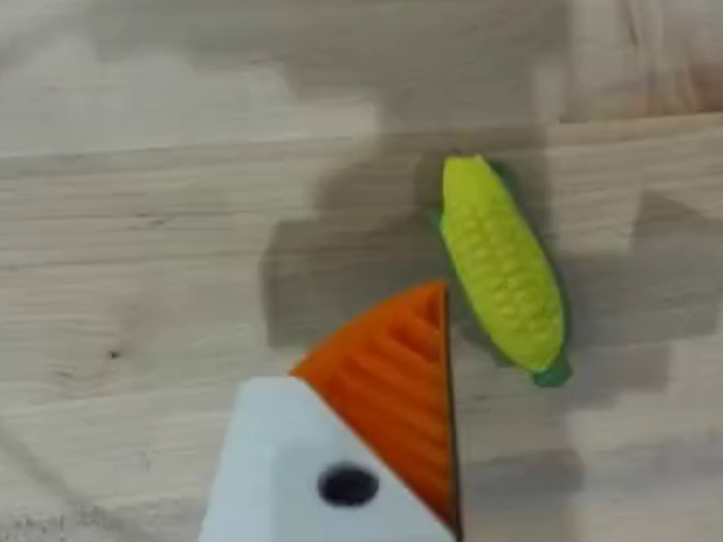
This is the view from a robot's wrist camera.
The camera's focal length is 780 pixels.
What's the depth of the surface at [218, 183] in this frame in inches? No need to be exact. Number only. 9
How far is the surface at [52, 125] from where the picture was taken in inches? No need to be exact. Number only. 9
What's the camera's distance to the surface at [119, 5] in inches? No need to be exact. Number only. 8
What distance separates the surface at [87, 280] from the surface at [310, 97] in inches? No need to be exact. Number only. 3
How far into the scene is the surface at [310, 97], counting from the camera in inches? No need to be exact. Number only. 9
